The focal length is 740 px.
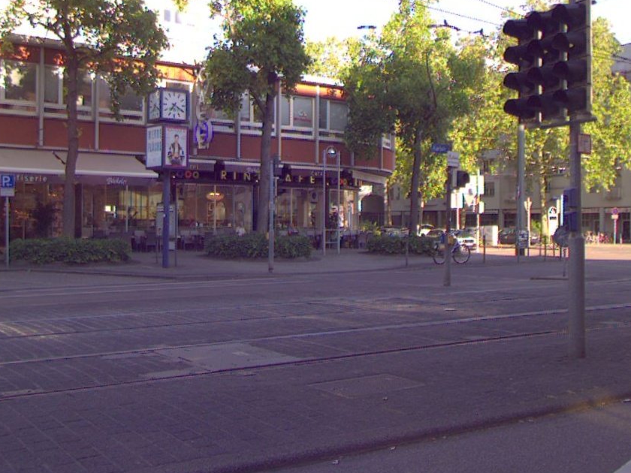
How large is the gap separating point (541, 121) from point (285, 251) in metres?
20.4

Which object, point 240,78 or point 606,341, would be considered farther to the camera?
point 240,78

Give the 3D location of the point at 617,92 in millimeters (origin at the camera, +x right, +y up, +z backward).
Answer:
(26127, 12124, -66751)

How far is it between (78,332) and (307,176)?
30.0m

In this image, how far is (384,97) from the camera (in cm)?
3300

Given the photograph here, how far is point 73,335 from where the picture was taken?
27.2 feet

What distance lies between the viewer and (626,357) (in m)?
7.53

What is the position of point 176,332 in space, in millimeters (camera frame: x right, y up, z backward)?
(-1660, -1103, -8693)

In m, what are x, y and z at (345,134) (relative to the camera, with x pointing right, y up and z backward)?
(1.28, 4.40, -33.24)

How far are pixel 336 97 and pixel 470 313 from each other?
88.8 ft

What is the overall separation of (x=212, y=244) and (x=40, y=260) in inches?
287

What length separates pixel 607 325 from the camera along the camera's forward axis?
9.93 m

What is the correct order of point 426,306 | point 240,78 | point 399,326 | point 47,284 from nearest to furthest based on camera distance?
point 399,326
point 426,306
point 47,284
point 240,78

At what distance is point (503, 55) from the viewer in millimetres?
7912

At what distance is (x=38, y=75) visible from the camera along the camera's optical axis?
89.8ft

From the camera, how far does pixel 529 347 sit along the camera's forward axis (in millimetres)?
8033

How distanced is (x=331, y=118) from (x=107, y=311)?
90.9 ft

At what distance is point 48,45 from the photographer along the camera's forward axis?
2764 centimetres

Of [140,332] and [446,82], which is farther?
[446,82]

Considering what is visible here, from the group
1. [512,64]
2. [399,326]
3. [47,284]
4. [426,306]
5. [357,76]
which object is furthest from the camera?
[357,76]

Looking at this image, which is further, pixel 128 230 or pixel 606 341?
pixel 128 230

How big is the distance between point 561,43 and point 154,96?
55.7 feet

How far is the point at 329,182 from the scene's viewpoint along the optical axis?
128ft
